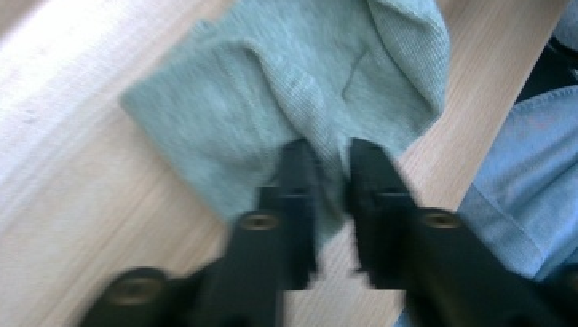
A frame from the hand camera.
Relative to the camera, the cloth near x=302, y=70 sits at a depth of 4.2 in.
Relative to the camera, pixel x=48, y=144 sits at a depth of 4.5 in.
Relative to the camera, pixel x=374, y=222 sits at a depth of 3.0 in.
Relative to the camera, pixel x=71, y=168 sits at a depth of 4.5 in.
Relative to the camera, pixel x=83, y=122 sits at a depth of 4.6 in.
